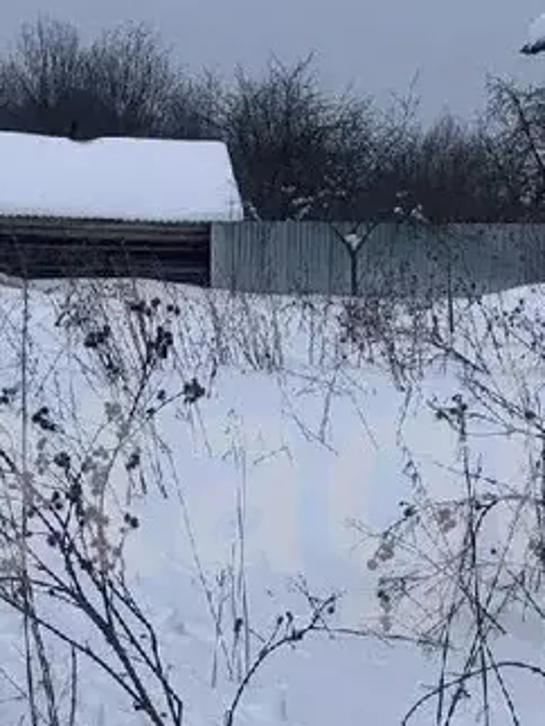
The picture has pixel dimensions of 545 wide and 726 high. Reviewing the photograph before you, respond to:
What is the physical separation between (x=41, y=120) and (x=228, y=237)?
14.6m

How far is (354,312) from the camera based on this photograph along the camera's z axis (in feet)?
42.0

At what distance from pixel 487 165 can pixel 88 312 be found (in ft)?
90.9

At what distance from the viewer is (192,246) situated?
94.1ft

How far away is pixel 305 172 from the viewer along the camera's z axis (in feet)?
120

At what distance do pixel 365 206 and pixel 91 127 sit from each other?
10299 millimetres

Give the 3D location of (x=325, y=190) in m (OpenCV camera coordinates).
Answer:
(1.12, -3.64, 35.66)

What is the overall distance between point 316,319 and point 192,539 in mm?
7233

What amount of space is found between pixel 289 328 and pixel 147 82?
1319 inches

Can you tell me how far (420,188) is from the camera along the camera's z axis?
35.3 meters

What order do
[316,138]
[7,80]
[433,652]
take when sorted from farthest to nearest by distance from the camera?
[7,80] > [316,138] > [433,652]

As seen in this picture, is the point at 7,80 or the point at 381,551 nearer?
the point at 381,551

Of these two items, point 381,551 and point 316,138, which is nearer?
point 381,551

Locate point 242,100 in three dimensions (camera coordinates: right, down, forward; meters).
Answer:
(-0.70, -5.95, 38.37)

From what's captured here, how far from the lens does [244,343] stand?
11538 mm

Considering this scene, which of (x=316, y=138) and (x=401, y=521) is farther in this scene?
(x=316, y=138)

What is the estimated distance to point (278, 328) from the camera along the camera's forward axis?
40.3ft

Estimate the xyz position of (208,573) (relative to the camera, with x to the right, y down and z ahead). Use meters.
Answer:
(-0.24, 0.80, 6.28)

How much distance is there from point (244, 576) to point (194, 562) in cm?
22

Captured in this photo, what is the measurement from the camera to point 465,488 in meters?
7.18

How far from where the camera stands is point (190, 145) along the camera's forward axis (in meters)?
30.3

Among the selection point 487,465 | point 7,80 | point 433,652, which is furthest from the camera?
point 7,80

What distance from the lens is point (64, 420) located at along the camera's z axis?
323 inches
